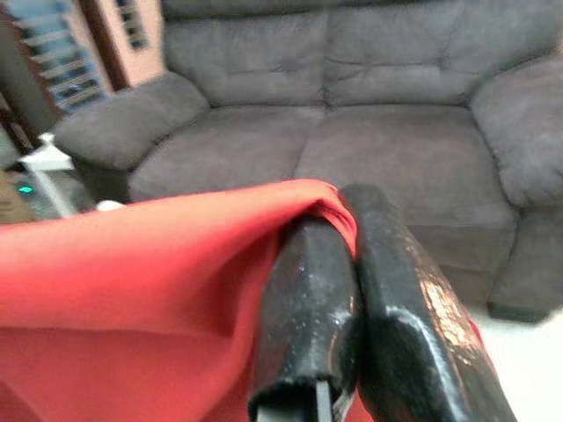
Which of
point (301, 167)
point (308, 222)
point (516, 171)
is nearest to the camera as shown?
point (308, 222)

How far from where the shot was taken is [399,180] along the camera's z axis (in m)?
0.844

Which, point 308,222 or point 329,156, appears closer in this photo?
point 308,222

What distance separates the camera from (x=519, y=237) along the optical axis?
0.790 metres

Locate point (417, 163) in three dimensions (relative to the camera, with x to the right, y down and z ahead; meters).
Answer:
(0.330, -0.101, 0.859)

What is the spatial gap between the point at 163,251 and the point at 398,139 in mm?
942

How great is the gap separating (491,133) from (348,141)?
356mm

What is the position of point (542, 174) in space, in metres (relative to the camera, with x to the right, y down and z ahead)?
(0.512, -0.060, 0.694)

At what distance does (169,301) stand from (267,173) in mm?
865

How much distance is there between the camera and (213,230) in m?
0.068

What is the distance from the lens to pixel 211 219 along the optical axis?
6.9cm

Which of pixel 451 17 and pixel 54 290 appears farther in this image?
pixel 451 17

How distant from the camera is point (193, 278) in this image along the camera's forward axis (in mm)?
70

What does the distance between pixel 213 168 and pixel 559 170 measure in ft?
2.535

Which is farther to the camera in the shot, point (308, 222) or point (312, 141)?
point (312, 141)

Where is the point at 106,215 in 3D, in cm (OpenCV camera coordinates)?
(-3.8, 0.2, 7.8)

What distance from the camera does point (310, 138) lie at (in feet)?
3.361

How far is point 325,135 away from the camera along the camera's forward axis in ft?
3.331

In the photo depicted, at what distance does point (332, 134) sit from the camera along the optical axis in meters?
1.010

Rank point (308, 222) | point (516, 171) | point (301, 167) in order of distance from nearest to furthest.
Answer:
point (308, 222) < point (516, 171) < point (301, 167)

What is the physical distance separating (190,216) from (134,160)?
104.5 cm

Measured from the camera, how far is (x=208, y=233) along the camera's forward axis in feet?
0.224
